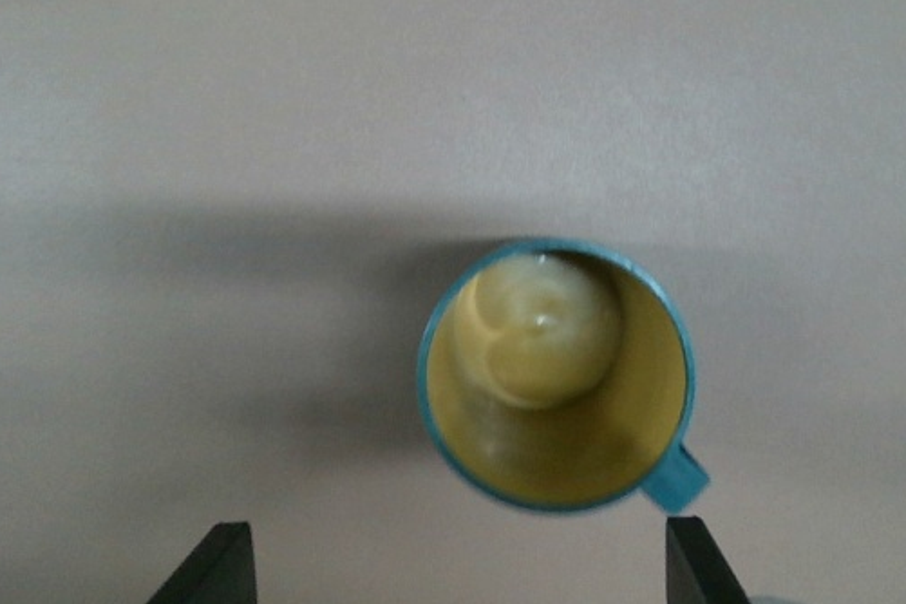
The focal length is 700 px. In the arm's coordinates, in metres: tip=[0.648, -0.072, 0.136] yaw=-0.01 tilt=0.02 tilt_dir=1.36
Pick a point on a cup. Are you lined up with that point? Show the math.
Cup: at (559, 371)
Going straight down, the gripper lands at: (479, 382)
Offset right in the picture ≈ 0.034 m
Offset up in the picture ≈ 0.004 m
Picture right, in the arm's axes = (cos(yaw), sin(yaw)) = (cos(-0.01), sin(-0.01)) = (1.000, -0.010)
Picture up, in the arm's axes = (-sin(yaw), cos(yaw)) = (0.010, 1.000)
Move = offset right × picture right + offset up × picture up = 0.034 × (1.000, -0.010) + 0.004 × (0.010, 1.000) = (0.034, 0.004) m
New position = tip + move = (0.648, -0.072) + (0.034, 0.004) = (0.682, -0.068) m
Length of the move = √(0.034² + 0.004²) = 0.034 m
Lined up (within 0.02 m)? 0.034 ≥ 0.02, so no
